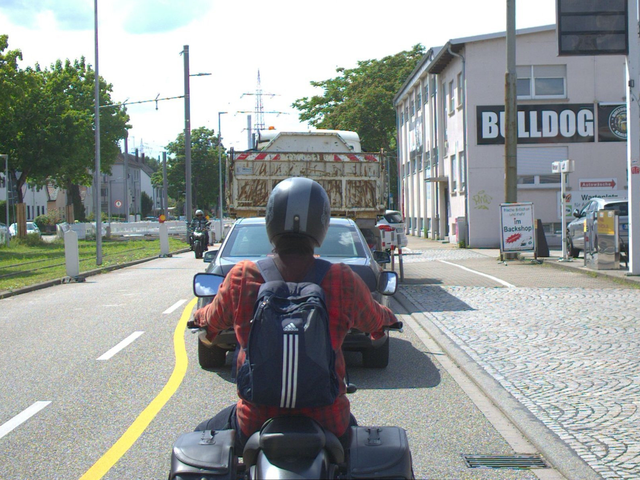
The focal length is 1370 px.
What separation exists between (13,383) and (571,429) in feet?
17.7

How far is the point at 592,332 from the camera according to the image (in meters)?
16.2

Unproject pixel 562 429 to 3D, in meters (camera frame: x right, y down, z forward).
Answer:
(1.67, 1.30, 9.46)

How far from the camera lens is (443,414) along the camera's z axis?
10558mm

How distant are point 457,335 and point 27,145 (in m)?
60.1

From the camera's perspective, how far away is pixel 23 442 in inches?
362

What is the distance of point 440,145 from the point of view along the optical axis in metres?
66.7

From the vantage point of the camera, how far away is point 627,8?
25.4 m

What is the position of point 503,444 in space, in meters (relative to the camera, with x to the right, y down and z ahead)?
(1.23, 1.36, 9.20)

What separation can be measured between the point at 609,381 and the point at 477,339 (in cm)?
427

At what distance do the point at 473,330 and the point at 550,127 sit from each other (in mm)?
33511

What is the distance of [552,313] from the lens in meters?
19.1

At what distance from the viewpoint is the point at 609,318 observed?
698 inches

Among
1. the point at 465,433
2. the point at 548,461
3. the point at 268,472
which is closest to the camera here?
the point at 268,472

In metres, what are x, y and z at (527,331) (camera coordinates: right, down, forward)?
(2.53, 1.10, 16.66)

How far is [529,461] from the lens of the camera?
8624 mm

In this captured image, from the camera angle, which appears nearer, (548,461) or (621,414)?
(548,461)

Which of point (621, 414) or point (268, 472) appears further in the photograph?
point (621, 414)

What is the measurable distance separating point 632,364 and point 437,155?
55.3m

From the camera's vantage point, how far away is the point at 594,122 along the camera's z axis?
1947 inches

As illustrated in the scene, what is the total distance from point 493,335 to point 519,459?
7687mm

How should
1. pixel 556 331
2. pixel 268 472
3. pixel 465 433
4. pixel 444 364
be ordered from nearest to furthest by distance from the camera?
pixel 268 472 < pixel 465 433 < pixel 444 364 < pixel 556 331

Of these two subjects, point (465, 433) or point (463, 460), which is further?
point (465, 433)
